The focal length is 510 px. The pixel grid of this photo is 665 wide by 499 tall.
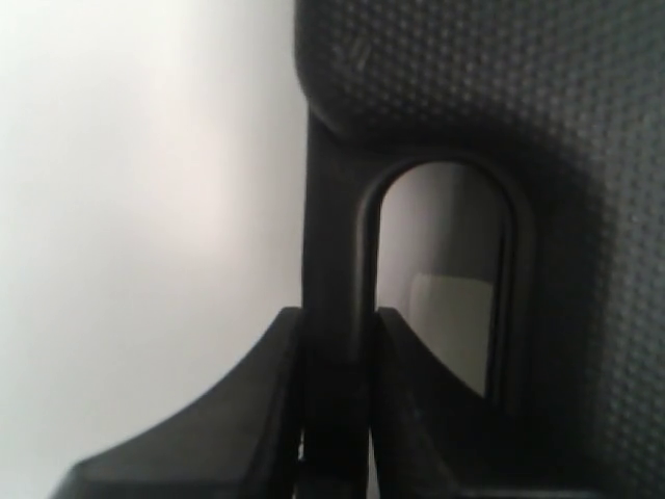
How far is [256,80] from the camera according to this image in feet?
0.446

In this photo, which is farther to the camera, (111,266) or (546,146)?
(111,266)

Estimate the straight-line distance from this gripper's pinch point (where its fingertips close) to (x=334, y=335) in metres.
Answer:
0.027

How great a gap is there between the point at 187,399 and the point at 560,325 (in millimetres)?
113

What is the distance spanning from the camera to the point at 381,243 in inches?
5.24

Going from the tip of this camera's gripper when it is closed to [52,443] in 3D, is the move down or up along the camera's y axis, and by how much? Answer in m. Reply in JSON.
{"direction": "down", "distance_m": 0.035}

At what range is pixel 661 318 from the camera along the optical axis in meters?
0.068

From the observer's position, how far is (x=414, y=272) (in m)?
0.132

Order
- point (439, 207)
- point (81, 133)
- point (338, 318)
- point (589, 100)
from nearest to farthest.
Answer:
point (589, 100), point (338, 318), point (439, 207), point (81, 133)

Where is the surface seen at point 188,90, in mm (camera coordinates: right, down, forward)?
(-39, -37, 141)

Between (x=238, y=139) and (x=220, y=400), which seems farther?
(x=238, y=139)

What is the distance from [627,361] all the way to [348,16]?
0.196 feet

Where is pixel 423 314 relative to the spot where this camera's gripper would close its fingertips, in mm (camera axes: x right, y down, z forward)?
(22, -11, 14)

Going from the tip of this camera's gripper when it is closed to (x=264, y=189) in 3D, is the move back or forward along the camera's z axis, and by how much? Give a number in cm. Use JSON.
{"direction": "forward", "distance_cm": 1.9}

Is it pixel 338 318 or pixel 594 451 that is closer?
pixel 594 451

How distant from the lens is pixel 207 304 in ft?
0.479

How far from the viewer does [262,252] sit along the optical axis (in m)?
0.141

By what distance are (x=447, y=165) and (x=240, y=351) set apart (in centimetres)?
7.6

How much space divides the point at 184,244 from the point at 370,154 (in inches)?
3.11

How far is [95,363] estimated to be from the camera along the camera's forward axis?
0.157m

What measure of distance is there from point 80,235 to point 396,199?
3.71 inches

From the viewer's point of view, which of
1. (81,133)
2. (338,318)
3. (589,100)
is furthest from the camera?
(81,133)

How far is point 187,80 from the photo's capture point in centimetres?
14.0

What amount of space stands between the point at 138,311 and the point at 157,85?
0.213 ft

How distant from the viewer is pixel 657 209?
6.5 cm

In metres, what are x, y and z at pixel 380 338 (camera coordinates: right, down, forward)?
(0.010, 0.022, 0.102)

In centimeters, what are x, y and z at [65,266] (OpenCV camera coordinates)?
(-8.0, 1.2, 15.6)
